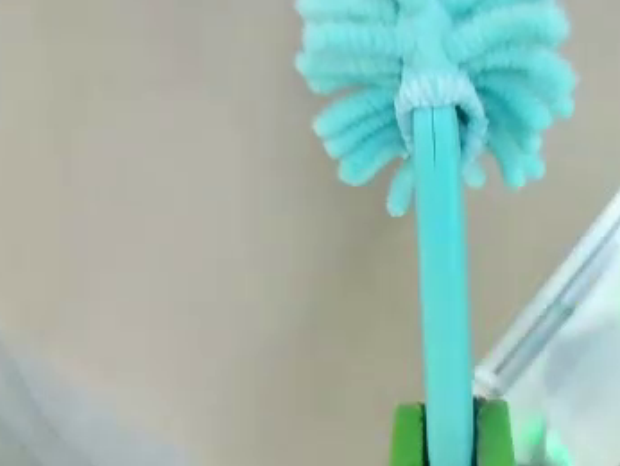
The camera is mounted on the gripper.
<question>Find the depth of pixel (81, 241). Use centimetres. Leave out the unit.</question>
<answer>43.1</answer>
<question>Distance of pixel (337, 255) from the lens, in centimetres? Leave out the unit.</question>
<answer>41.4</answer>
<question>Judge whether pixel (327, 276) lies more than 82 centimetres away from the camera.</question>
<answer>no</answer>
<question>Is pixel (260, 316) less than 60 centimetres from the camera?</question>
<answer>yes</answer>
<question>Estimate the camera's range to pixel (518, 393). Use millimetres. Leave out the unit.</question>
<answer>575</answer>
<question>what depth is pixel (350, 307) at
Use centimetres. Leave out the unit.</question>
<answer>42.2</answer>
